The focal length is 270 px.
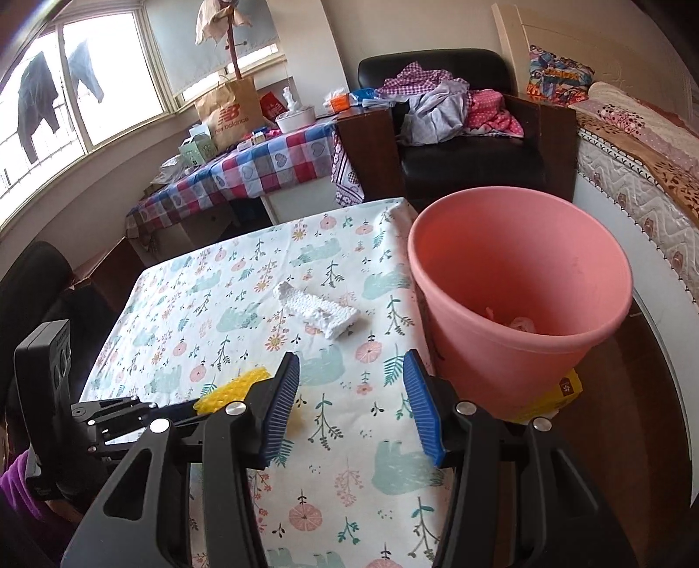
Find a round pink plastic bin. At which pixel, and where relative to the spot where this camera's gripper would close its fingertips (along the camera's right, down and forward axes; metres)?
[520,280], offset (0.230, -0.047, 0.187)

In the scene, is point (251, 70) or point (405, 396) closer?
point (405, 396)

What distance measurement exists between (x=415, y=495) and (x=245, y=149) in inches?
47.15

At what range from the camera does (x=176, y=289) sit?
371 millimetres

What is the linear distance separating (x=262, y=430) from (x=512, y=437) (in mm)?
77

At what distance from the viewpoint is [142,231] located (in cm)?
119.1

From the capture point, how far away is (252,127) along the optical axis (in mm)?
1162

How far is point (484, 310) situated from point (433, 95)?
98.5 centimetres

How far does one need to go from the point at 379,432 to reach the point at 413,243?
15.3 cm

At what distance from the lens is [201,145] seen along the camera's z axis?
110.6 cm

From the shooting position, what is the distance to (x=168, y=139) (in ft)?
4.435

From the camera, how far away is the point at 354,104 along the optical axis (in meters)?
1.026

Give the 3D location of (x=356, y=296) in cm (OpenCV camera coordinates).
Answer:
(0.5, 0.8, 26.0)

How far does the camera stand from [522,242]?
0.285m

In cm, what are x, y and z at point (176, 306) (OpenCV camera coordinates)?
(-25.7, 2.7, 33.6)

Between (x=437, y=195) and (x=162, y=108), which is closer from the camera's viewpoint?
(x=437, y=195)

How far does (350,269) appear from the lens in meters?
0.292
